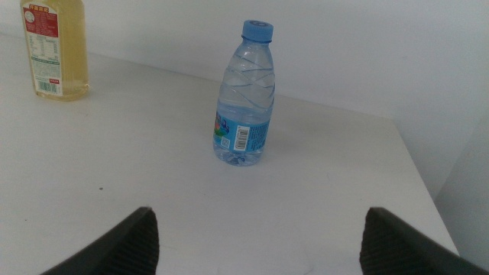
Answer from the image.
sensor-to-blue cap at (257, 29) distance = 35.0 centimetres
the blue cap at (257, 29) width, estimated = 3.0 centimetres
the yellow juice bottle at (53, 17) z distance from camera = 42.0 centimetres
est. distance the blue cap at (257, 29) to the yellow juice bottle at (53, 17) = 25.5 centimetres
